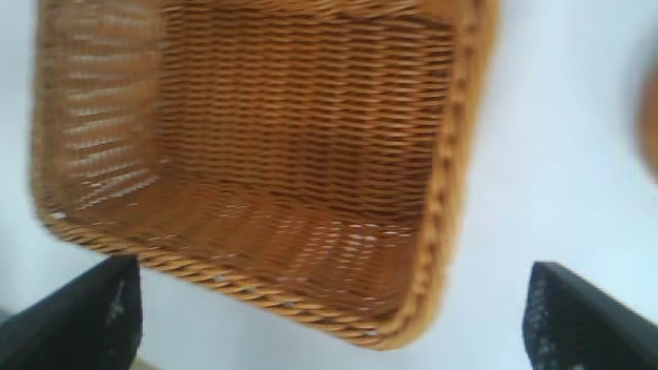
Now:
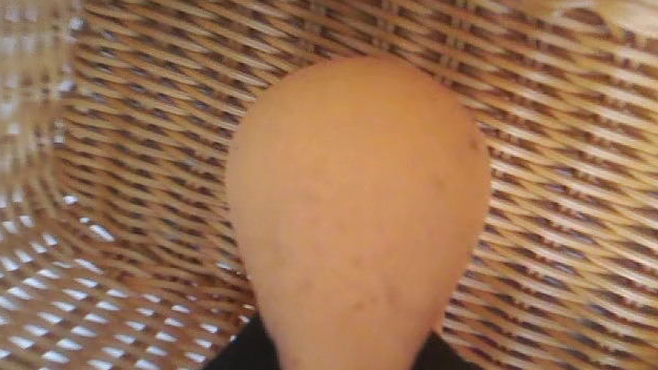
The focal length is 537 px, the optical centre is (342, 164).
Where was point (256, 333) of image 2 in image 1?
on the gripper
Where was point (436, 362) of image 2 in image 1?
on the gripper
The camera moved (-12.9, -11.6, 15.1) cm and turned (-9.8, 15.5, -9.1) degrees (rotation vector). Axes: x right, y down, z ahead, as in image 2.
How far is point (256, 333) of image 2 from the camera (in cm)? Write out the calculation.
In image 1: it moves with the camera, so can't triangulate
Depth by eye ≈ 8.6 cm
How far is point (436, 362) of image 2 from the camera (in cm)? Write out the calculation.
In image 1: it moves with the camera, so can't triangulate
Depth by eye ≈ 7.9 cm
